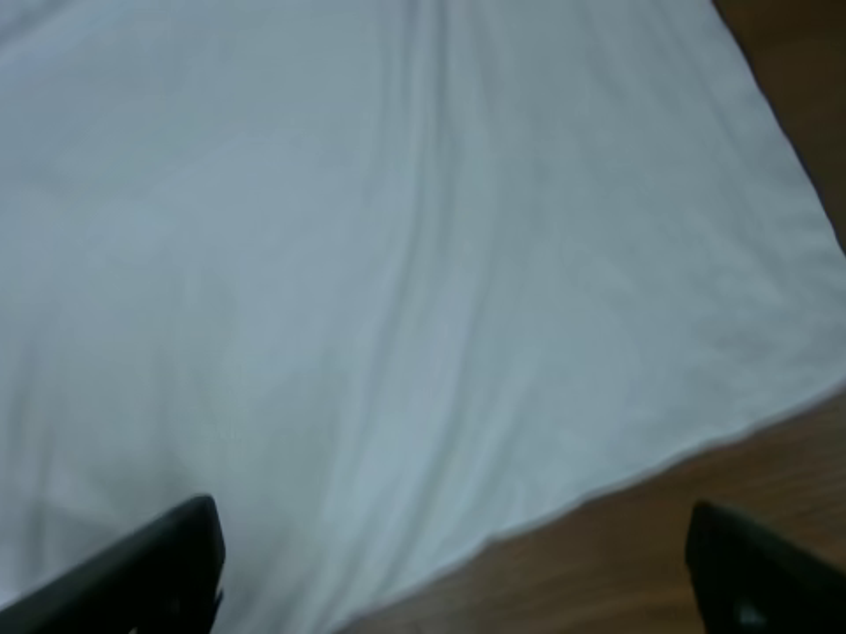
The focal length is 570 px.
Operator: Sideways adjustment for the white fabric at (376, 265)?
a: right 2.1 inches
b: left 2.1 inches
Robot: b: left 2.1 inches
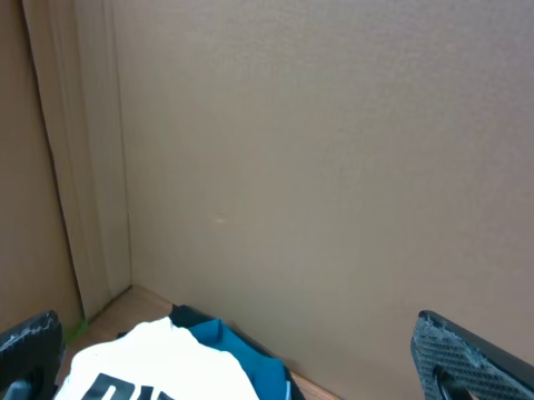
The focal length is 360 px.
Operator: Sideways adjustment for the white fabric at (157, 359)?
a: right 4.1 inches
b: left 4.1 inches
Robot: b: left 4.1 inches
